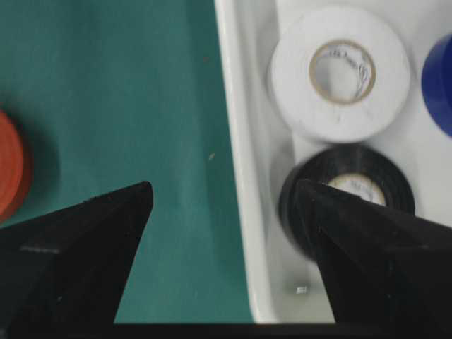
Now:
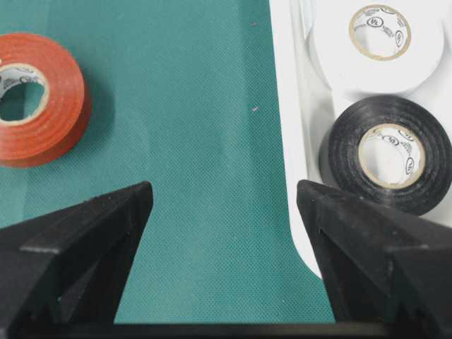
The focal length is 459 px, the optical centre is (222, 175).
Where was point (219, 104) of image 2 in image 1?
[173, 152]
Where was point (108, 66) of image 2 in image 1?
[48, 114]
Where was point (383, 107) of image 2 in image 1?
[345, 157]
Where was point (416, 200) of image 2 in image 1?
hidden
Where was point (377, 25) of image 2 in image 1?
[340, 55]
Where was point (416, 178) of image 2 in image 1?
hidden
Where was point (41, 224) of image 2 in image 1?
on the gripper
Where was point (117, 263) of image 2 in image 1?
on the gripper
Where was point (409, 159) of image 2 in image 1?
hidden
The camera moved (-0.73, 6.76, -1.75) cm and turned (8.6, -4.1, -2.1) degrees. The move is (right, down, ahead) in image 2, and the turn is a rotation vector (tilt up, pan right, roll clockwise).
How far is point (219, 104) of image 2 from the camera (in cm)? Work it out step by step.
In image 1: (173, 152)
Lens distortion: small
With the camera's turn undone = (173, 152) rotated by (-8.6, 4.1, 2.1) degrees = (206, 220)
Shift in y = 220 − 104 = 116 px
Pixels from centre = 220 − 175 = 45 px
Depth = (focal length × move down − pixels from centre × move ahead) ÷ shift = (459 × 6.76 − 45 × (-1.75)) ÷ 116 = (3102.84 − (-78.75)) ÷ 116 = 3181.59 ÷ 116 = 27.4 cm
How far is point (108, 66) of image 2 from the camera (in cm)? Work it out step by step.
In image 1: (48, 114)
Lens distortion: small
With the camera's turn undone = (48, 114) rotated by (-8.6, 4.1, 2.1) degrees = (87, 178)
Shift in y = 178 − 66 = 112 px
Pixels from centre = 178 − 175 = 3 px
Depth = (focal length × move down − pixels from centre × move ahead) ÷ shift = (459 × 6.76 − 3 × (-1.75)) ÷ 112 = (3102.84 − (-5.25)) ÷ 112 = 3108.09 ÷ 112 = 27.8 cm
